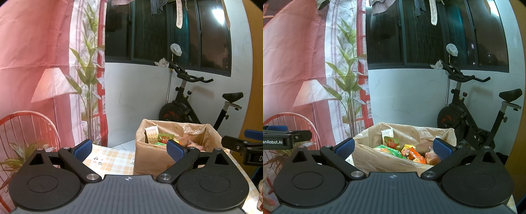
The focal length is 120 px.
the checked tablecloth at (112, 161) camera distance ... 0.542m
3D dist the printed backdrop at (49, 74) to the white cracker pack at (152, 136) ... 0.468m
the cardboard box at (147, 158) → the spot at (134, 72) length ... 1.173m
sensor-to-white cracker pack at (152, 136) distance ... 0.465m
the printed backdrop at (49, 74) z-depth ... 0.387m
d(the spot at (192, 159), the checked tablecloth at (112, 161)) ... 0.523m
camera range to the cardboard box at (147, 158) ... 0.316m
